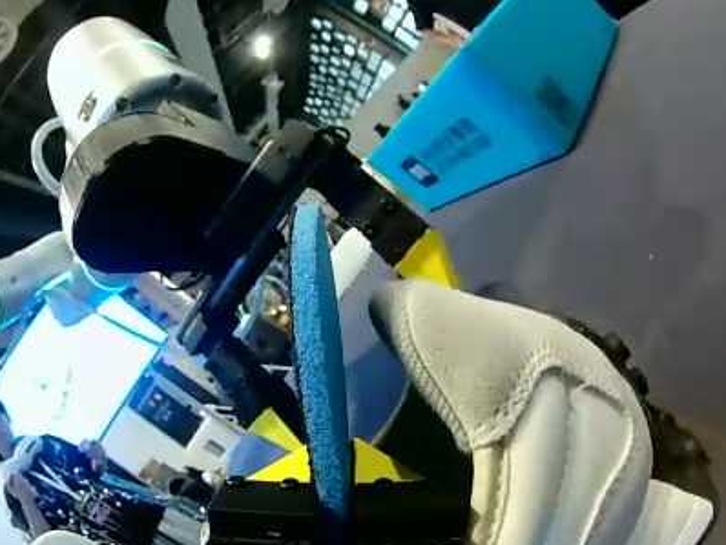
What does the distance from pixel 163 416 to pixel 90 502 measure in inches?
128.22

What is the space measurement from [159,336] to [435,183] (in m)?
1.61

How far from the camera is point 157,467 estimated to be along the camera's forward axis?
295.0 centimetres

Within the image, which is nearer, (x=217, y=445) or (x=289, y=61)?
(x=217, y=445)

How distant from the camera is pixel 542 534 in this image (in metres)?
0.06

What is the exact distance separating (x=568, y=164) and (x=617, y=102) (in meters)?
0.09

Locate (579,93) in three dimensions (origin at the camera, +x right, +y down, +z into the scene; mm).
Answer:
(232, -194, 331)

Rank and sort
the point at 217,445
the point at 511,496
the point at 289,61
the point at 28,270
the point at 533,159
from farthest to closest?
the point at 289,61 > the point at 217,445 > the point at 28,270 > the point at 533,159 > the point at 511,496

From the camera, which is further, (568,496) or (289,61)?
(289,61)

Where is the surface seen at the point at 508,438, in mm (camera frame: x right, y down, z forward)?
(29, 32, 66)

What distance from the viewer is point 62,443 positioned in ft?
3.88

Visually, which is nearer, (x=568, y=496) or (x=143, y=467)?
(x=568, y=496)

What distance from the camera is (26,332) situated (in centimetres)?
134.5

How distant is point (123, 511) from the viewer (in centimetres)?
103.8

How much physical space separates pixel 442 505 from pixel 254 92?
24.834 feet

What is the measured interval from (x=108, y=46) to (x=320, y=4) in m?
7.22

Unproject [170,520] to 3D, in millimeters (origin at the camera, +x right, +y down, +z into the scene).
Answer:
(-766, 990, 1162)

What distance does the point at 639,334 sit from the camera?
14.7cm

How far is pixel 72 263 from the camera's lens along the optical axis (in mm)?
480

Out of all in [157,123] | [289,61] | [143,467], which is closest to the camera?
[157,123]

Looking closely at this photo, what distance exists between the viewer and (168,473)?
2991mm

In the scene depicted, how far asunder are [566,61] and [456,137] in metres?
0.16

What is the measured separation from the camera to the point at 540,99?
0.32m
